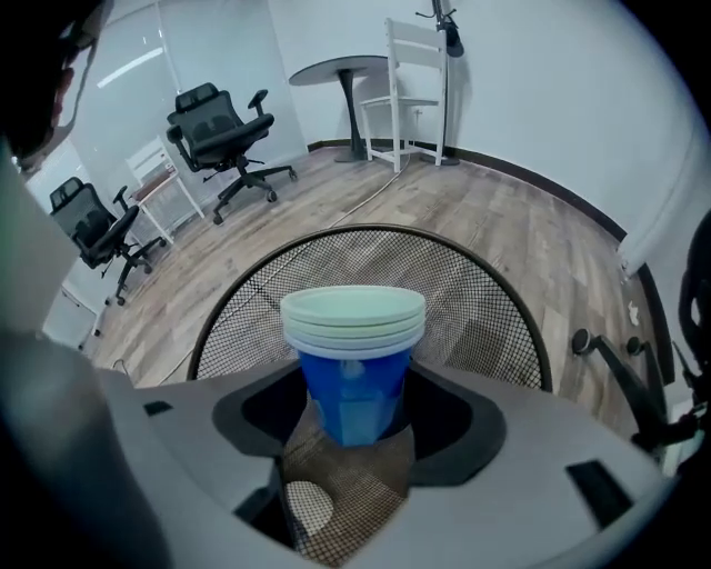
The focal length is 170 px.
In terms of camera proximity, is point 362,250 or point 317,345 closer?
point 317,345

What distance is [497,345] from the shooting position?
0.964 feet

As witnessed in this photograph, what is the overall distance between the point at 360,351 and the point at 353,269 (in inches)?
16.55

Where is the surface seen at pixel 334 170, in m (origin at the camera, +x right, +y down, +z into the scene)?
(-0.139, -0.781, 1.080)

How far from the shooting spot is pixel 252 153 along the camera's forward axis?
142.4 centimetres

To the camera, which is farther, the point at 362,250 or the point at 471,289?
the point at 362,250

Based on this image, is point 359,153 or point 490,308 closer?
point 490,308

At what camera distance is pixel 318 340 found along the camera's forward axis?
60mm

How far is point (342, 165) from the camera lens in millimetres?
1143

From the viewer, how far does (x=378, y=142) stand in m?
1.42

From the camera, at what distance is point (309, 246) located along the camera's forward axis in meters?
0.57

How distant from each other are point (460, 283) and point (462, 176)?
85.0 centimetres

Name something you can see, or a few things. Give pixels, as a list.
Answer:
- black mesh trash bin (494, 295)

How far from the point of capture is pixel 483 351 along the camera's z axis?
0.29 metres

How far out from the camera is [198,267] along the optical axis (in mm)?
624

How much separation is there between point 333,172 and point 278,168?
1.365ft

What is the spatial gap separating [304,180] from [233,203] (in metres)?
0.58

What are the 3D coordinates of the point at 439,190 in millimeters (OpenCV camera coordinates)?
(413, -433, 713)
